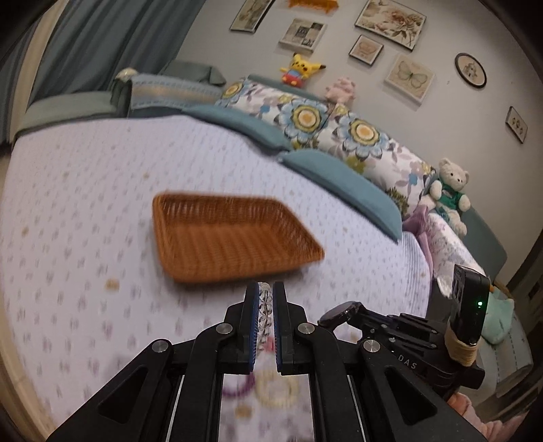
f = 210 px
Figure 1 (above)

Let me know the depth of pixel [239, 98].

110.7 centimeters

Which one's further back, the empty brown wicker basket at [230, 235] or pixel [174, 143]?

pixel [174, 143]

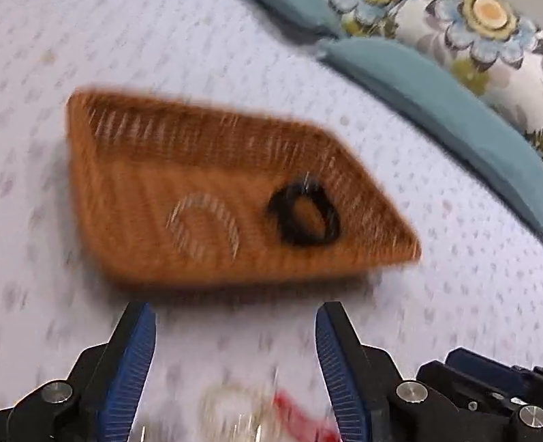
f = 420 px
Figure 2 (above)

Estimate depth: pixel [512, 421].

6.9 centimeters

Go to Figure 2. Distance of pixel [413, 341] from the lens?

36.1 centimeters

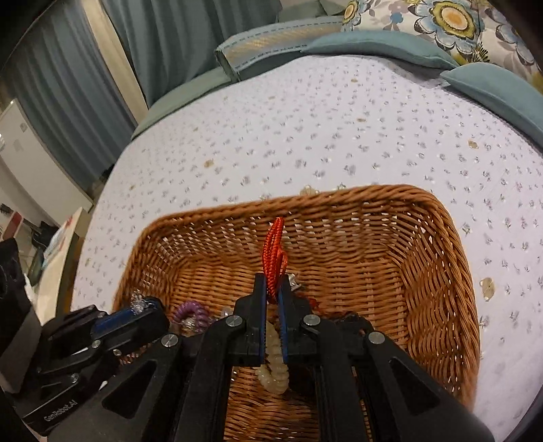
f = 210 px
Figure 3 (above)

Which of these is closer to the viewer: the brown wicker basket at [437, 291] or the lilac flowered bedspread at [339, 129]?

the brown wicker basket

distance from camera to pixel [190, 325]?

15.5 centimeters

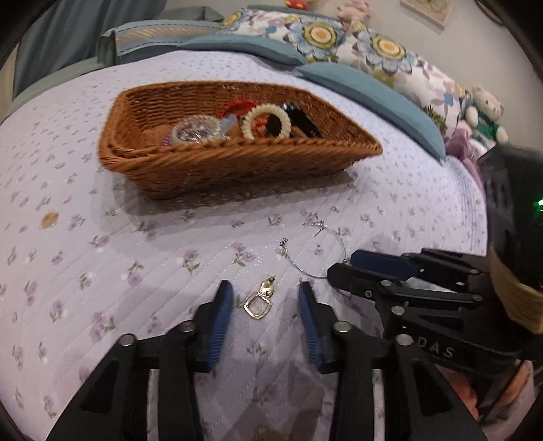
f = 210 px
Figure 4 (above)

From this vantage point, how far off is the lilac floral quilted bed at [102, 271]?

10.5 centimeters

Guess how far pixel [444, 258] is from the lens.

12.6 centimeters

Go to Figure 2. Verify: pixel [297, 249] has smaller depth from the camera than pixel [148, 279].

no

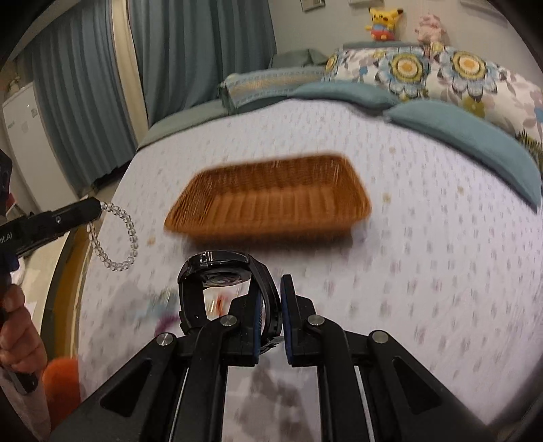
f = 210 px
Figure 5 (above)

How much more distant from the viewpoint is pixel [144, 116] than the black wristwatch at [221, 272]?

151.0 centimeters

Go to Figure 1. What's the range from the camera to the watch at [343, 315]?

19.9 centimeters

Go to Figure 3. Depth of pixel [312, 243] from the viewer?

17.2 centimeters

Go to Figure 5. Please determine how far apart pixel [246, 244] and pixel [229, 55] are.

241.4 centimeters

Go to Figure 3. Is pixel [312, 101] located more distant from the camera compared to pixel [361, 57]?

no

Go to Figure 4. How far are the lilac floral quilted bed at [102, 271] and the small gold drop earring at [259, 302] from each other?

10.8 centimeters

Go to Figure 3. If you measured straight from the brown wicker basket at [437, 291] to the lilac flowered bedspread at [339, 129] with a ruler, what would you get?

28.8 centimeters

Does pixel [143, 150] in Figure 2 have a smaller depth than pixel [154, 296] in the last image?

no

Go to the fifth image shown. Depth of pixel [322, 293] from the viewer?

22.9 centimeters

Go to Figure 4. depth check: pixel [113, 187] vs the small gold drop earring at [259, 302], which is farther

pixel [113, 187]

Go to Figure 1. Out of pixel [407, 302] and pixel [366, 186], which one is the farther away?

pixel [366, 186]

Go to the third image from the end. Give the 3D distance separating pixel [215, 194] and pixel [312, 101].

30.8 centimeters

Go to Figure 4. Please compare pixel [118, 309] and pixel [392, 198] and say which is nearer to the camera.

pixel [118, 309]

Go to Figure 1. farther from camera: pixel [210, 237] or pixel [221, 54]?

pixel [221, 54]

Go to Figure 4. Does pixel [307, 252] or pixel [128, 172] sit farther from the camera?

pixel [307, 252]

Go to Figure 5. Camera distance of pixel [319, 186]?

37.8 centimeters

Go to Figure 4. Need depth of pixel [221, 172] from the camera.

15.7 centimeters

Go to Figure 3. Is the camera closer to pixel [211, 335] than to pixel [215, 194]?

yes

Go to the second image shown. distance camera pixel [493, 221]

69.8 centimeters

